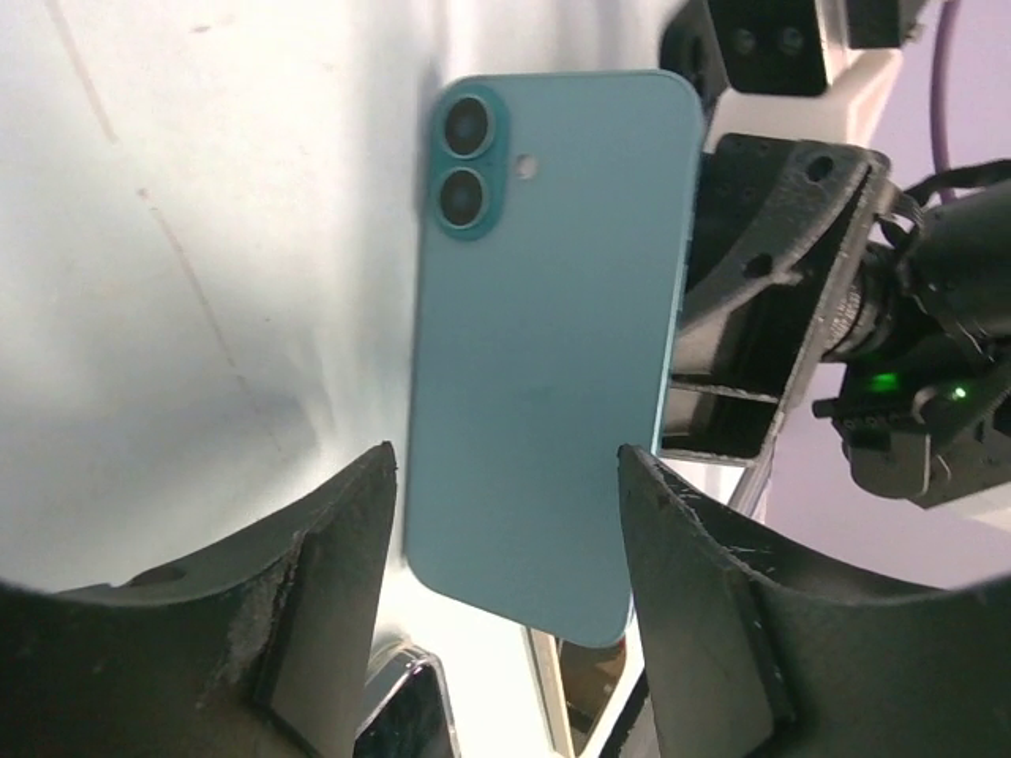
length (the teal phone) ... 14.5 centimeters
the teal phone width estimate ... 6.9 centimeters
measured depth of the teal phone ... 15.4 centimeters
